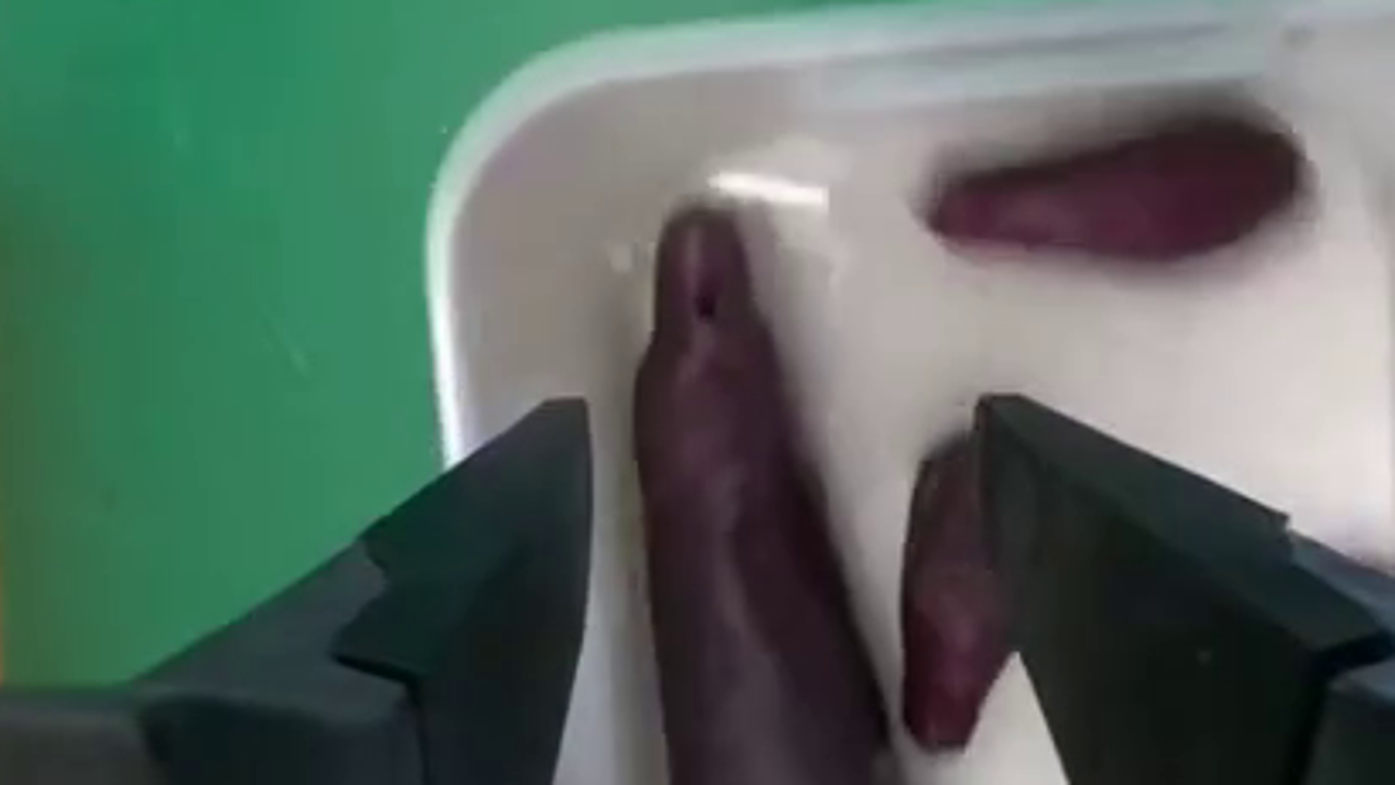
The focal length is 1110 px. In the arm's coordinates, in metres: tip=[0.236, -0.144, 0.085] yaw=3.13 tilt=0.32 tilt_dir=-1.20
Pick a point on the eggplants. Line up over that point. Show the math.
Eggplants: at (735, 534)
Spot straight below the gripper: (795, 351)
Error right in the picture ≈ -0.009 m
Error up in the picture ≈ -0.026 m
Picture right, in the arm's axes = (cos(yaw), sin(yaw)) = (cos(3.13), sin(3.13)) = (-1.000, 0.012)
Picture up, in the arm's axes = (-sin(yaw), cos(yaw)) = (-0.012, -1.000)
Move = error right × picture right + error up × picture up = -0.009 × (-1.000, 0.012) + (-0.026) × (-0.012, -1.000) = (0.009, 0.026) m
New position = tip + move = (0.236, -0.144) + (0.009, 0.026) = (0.245, -0.118) m
Length of the move = √(0.009² + 0.026²) = 0.028 m
Already lined up (within 0.02 m)? 0.028 ≥ 0.02, so no
